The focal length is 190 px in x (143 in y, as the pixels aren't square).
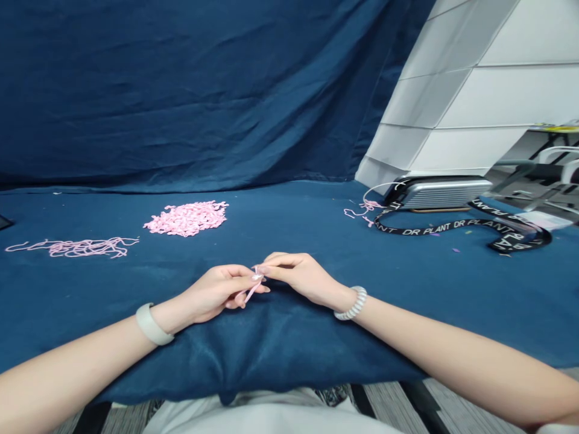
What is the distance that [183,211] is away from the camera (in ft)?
1.527

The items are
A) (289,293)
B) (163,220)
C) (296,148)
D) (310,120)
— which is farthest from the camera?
(296,148)

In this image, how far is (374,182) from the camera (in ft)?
2.423

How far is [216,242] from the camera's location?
1.306 feet

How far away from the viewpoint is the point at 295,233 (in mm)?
460

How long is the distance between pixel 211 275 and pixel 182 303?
0.056m

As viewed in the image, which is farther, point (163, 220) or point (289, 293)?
point (163, 220)

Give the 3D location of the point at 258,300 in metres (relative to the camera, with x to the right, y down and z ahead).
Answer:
(-0.049, 0.169, 0.288)

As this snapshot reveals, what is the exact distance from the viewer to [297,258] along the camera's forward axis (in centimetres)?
27.6

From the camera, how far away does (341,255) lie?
0.409m

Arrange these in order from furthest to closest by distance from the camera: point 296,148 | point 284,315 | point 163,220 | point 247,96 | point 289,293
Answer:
point 296,148, point 247,96, point 163,220, point 289,293, point 284,315

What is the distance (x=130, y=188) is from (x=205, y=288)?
617 mm

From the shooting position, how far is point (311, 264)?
0.277 m

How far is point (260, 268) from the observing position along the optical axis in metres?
0.256

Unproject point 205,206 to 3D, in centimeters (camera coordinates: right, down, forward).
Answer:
(-23.8, -4.2, 50.4)

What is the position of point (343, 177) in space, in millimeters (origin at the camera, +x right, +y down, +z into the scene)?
(196, -198, 777)

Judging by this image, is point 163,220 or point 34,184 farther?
point 34,184

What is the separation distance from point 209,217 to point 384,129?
623mm

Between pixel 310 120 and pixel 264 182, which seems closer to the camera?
pixel 310 120

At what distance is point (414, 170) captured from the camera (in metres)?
0.581

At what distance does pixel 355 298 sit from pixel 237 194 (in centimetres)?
51.3

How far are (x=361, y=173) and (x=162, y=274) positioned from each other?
2.535 feet

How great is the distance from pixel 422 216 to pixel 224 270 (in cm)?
56.4
